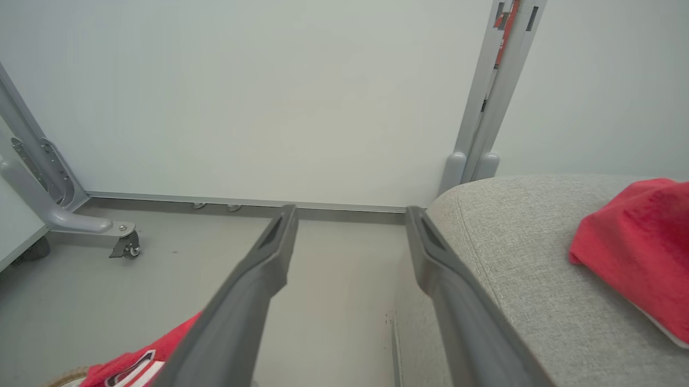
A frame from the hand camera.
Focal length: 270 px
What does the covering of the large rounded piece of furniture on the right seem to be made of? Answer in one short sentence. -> It seems to be made of woven fabric.
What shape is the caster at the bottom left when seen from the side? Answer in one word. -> Round
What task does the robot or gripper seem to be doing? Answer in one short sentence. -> It seems to be picking up or tidying red cloth items.
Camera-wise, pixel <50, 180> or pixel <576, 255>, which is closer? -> Pixel <576, 255>, by the look of it.
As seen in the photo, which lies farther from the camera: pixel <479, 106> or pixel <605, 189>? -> Pixel <479, 106> is more distant.
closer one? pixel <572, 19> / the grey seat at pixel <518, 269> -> The grey seat at pixel <518, 269>, I think.
